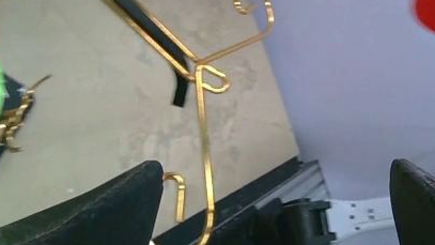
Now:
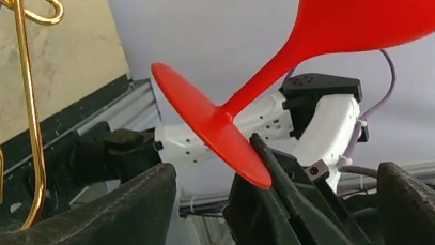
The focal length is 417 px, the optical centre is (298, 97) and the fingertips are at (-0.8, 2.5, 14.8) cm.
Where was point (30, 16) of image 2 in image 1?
[206, 88]
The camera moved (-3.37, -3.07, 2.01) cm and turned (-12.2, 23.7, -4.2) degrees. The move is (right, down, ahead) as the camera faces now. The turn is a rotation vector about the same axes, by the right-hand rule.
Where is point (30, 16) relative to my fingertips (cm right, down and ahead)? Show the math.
Same point in image 1: (206, 88)
Lens distortion: small
With the camera's turn undone = (206, 88) rotated by (12.2, -23.7, 4.2) degrees = (-9, -32)
Parallax in y = -32 - 16 = -48 px
Pixels from centre = -32 - 97 = -129 px
Depth = (focal length × move down - pixels from centre × move ahead) / parallax = (417 × (-3.07) - (-129) × 2.01) / (-48) = (-1280.19 - (-259.29)) / (-48) = -1020.9 / (-48) = 21.3 cm
Right of the camera ≈ -13.9 cm
Down from the camera ≈ -4.2 cm
Offset = (right, down, depth) - fingertips = (-13.9, -4.2, 21.3) - (-0.8, 2.5, 14.8) = (-13.1, -6.7, 6.5) cm
Between the fingers? no
